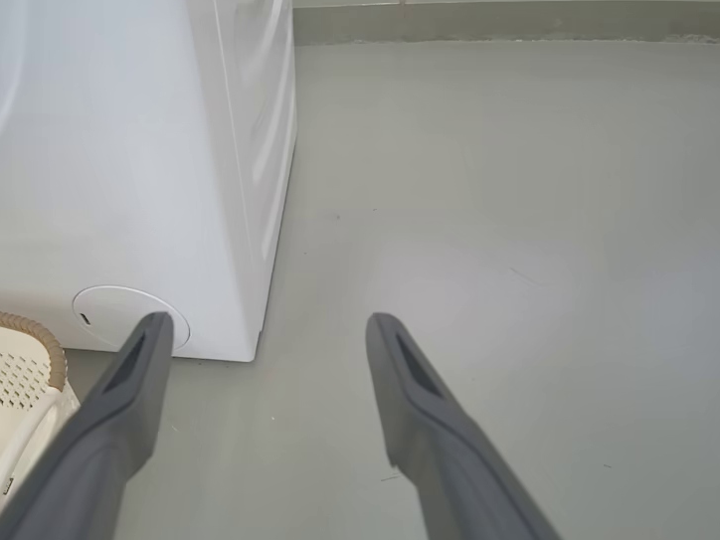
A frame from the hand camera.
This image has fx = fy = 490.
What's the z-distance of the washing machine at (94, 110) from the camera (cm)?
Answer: Depth: 26.0 centimetres.
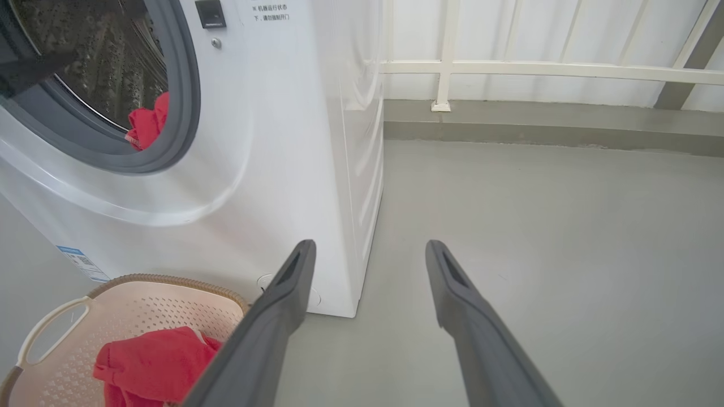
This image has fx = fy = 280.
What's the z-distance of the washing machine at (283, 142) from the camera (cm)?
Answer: Depth: 27.5 centimetres.
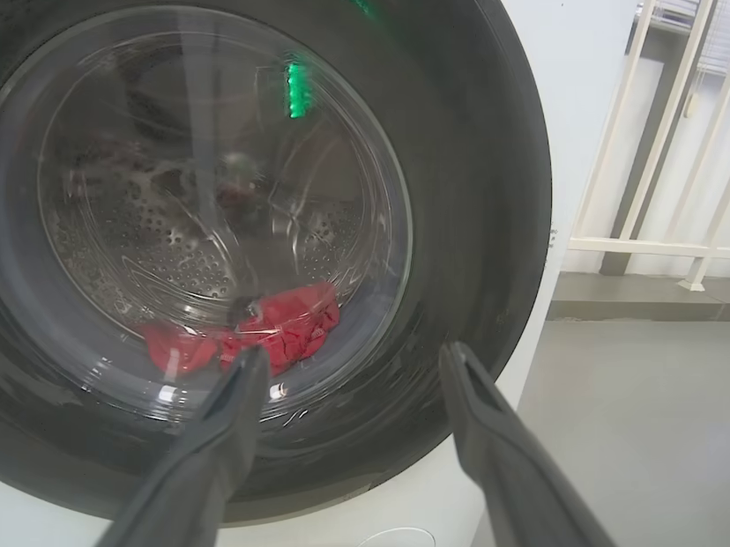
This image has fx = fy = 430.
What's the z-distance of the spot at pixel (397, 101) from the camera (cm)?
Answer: Depth: 27.4 centimetres.
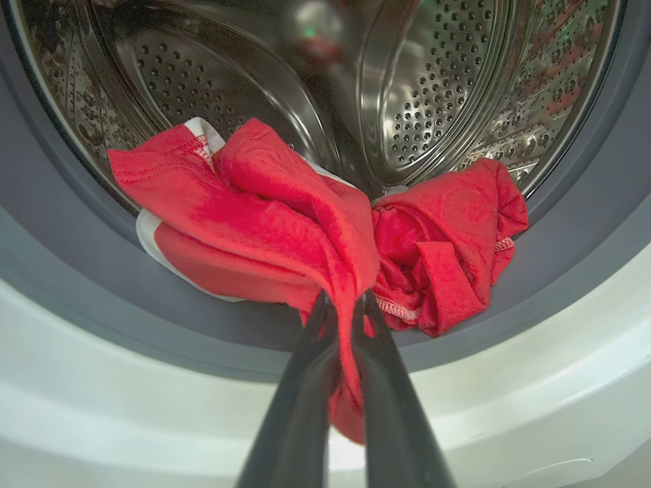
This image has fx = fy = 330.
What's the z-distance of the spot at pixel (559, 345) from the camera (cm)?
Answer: Depth: 19.1 centimetres.
